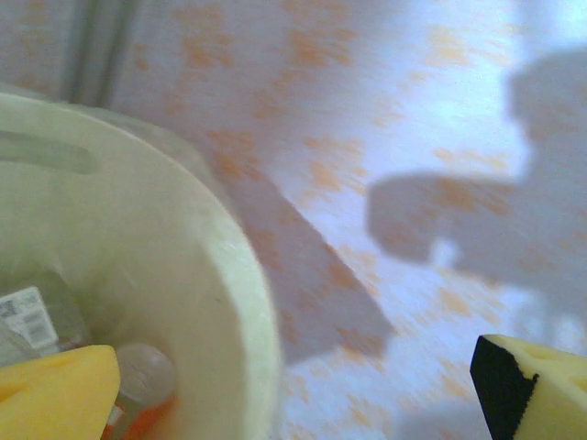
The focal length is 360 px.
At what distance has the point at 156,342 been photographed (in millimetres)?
324

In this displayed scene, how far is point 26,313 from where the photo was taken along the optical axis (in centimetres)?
30.8

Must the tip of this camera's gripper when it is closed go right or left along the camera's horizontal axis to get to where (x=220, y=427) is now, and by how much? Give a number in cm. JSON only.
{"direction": "left", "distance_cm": 4.2}

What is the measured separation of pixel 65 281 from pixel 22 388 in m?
0.308

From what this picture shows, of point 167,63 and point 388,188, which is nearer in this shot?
point 388,188

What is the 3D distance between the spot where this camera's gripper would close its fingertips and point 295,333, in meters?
0.300

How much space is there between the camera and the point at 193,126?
32.1cm

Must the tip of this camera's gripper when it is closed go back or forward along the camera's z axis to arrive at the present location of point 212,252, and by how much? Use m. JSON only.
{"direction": "forward", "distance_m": 0.168}

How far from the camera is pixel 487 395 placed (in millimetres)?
88

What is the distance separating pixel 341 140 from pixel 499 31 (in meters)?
0.113

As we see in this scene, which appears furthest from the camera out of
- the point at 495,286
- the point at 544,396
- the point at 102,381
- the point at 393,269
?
the point at 393,269

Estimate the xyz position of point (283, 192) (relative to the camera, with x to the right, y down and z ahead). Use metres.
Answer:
(-0.004, -0.025, 0.309)

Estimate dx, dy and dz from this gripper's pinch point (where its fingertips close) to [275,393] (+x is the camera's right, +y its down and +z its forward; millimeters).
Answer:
(-9, 60, 102)

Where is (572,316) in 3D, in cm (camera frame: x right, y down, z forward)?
(19.6, 6.6, 24.7)

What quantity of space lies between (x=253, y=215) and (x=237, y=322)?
0.390ft

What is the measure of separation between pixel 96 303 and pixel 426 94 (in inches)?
13.26

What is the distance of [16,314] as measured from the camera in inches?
11.97

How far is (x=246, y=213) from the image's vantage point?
1.111ft

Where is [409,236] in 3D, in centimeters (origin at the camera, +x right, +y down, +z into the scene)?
(9.2, 1.2, 27.5)

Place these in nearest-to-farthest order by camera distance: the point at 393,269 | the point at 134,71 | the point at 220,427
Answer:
the point at 220,427 → the point at 393,269 → the point at 134,71

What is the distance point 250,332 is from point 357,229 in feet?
0.397

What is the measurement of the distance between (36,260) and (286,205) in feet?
0.729

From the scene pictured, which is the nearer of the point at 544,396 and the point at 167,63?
the point at 544,396

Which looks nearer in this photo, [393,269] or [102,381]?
[102,381]

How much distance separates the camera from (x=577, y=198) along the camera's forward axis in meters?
0.214

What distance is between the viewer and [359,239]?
0.296 meters

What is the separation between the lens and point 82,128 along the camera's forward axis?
0.234m
